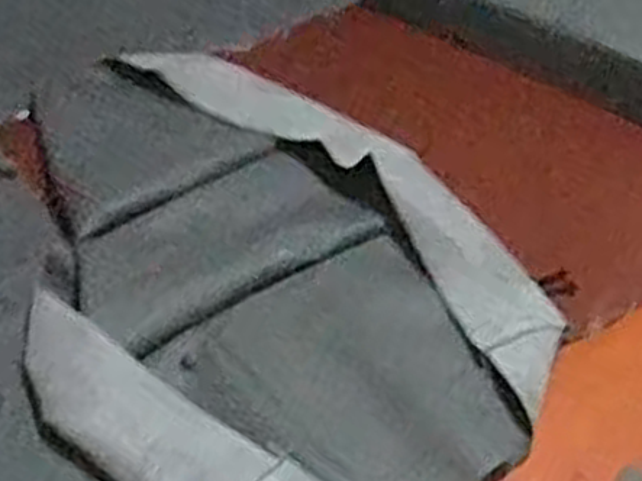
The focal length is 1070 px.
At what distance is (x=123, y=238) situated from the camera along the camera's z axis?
1154 mm

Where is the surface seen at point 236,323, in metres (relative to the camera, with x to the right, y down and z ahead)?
(-0.084, 0.083, 1.084)

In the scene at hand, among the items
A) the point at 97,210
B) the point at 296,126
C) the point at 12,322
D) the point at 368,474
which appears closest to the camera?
the point at 368,474

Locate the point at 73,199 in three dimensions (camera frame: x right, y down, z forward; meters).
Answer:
(-0.274, -0.046, 1.199)

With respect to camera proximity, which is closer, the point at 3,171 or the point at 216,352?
the point at 216,352

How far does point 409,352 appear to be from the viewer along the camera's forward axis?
1044 mm

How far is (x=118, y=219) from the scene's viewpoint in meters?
1.18

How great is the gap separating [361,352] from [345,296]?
73 millimetres

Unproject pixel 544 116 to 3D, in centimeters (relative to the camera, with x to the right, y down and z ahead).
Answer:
(28.6, -15.9, 136.0)

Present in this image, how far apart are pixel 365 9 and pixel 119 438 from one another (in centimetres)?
87.1

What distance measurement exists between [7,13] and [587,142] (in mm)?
1005

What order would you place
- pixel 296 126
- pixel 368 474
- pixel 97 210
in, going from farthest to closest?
pixel 296 126 → pixel 97 210 → pixel 368 474

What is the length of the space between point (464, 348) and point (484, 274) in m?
0.09

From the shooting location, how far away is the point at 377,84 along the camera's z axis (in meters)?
1.43

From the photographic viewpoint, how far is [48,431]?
0.96 meters

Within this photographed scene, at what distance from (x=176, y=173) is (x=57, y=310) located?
0.24m

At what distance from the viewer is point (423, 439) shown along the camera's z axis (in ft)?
3.18

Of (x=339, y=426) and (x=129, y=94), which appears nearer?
(x=339, y=426)

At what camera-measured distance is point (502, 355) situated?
1.02 metres

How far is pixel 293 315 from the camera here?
1.09m

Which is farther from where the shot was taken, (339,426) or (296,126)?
(296,126)

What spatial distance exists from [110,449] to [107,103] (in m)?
0.53

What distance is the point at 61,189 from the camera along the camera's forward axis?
121.4 cm
